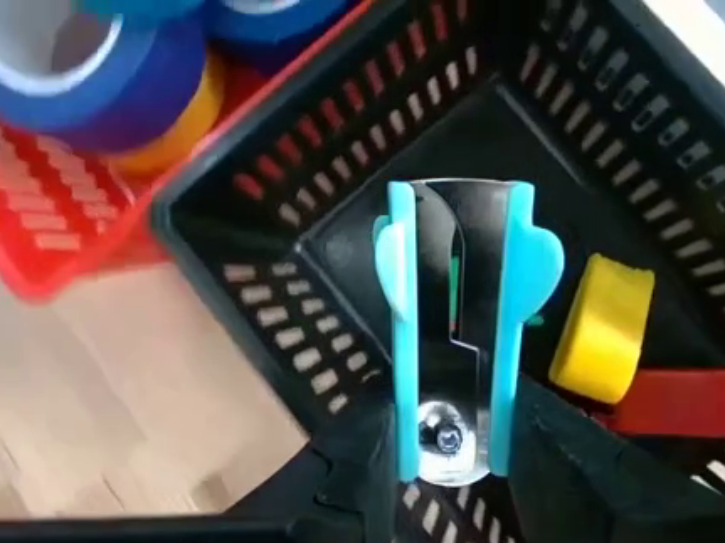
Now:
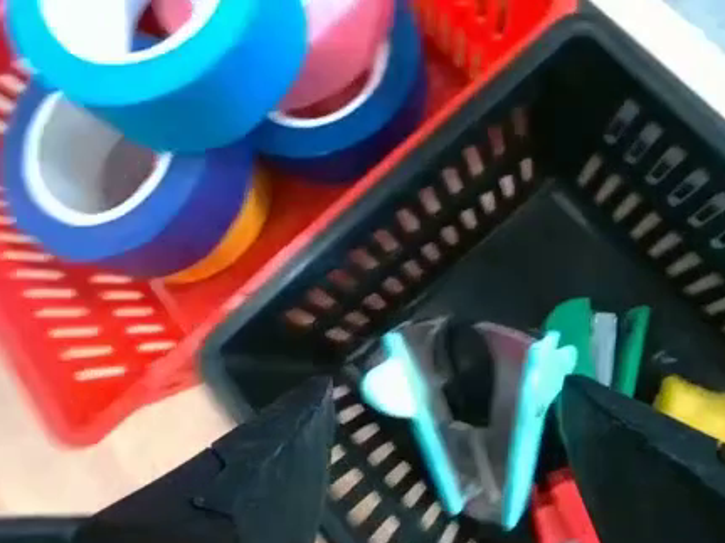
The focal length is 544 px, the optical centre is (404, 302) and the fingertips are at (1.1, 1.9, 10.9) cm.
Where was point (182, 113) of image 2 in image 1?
out of view
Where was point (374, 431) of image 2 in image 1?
[319, 305]
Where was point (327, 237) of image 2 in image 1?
[274, 102]
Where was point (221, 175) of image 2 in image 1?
[172, 50]
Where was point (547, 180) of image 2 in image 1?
[491, 75]
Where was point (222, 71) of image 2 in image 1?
out of view
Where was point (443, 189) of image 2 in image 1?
[389, 65]
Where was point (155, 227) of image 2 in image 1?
[107, 97]
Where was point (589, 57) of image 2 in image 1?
out of view
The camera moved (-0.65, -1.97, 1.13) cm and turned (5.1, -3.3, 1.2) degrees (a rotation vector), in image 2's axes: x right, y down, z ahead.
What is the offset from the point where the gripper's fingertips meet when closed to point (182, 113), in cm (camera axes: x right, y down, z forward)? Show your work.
Match in image 1: out of view, so can't triangulate
Depth by eye: about 11.5 cm
Right of the camera = (x - centre x) * depth / focal length = (182 - 404) * 11.5 / 544 = -4.7 cm
Down from the camera = (y - centre y) * depth / focal length = (113 - 302) * 11.5 / 544 = -4.0 cm
From the fingertips = (right, down, depth) - fingertips = (-4.7, -4.0, 11.5) - (1.1, 1.9, 10.9) = (-5.8, -5.9, 0.6) cm
If I closed now, would that point be between the fingertips? no
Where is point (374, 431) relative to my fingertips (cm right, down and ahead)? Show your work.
Match in image 1: (319, 305)
Lens distortion: small
Corrected for the turn = (319, 305) rotated by (-5.1, 3.3, -1.2) degrees = (351, 355)
Disparity in y = 355 - 431 = -76 px
Pixels from centre = 355 - 302 = 53 px
Depth = (focal length * move down - pixels from centre * move ahead) / disparity = (544 * (-1.97) - 53 * 1.13) / (-76) = (-1071.68 - 59.89) / (-76) = -1131.57 / (-76) = 14.9 cm
Right of the camera = (x - centre x) * depth / focal length = (374 - 404) * 14.9 / 544 = -0.8 cm
Down from the camera = (y - centre y) * depth / focal length = (431 - 302) * 14.9 / 544 = 3.5 cm
From the fingertips = (right, down, depth) - fingertips = (-0.8, 3.5, 14.9) - (1.1, 1.9, 10.9) = (-1.9, 1.6, 4.0) cm
If I closed now, would that point be between the fingertips? no
